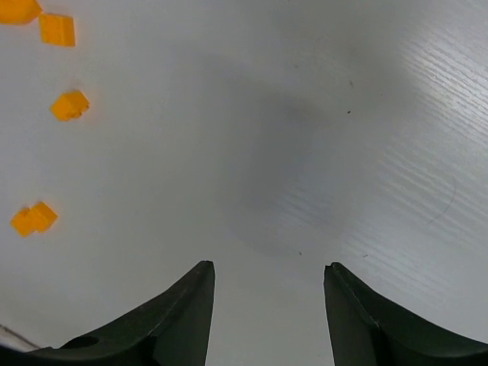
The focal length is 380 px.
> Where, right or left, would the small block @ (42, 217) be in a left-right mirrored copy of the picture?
Right.
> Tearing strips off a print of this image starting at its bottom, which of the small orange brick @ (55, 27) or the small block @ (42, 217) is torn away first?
The small block.
